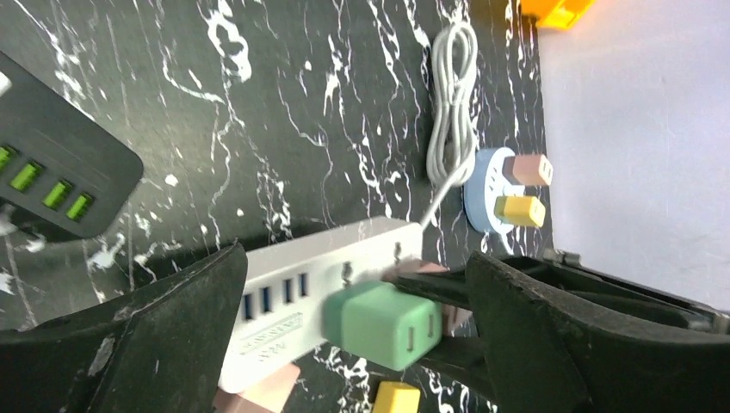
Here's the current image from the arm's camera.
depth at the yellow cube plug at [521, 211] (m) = 0.428
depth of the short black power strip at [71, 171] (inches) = 6.3
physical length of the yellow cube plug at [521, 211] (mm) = 57
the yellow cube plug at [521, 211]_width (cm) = 3.5
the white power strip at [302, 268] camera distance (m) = 0.176
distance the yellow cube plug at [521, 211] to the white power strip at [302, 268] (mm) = 332
